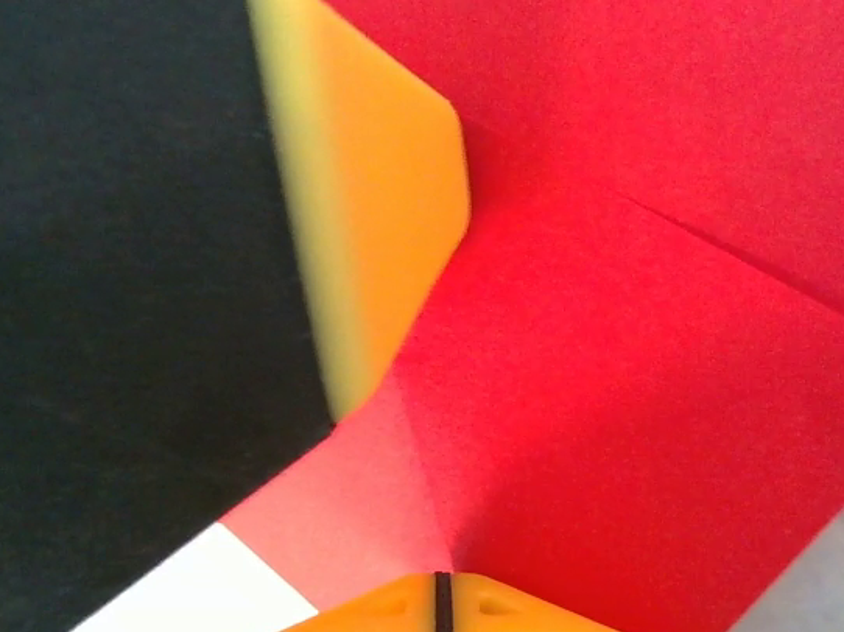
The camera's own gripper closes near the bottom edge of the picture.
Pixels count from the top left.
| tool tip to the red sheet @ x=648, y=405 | 44 mm |
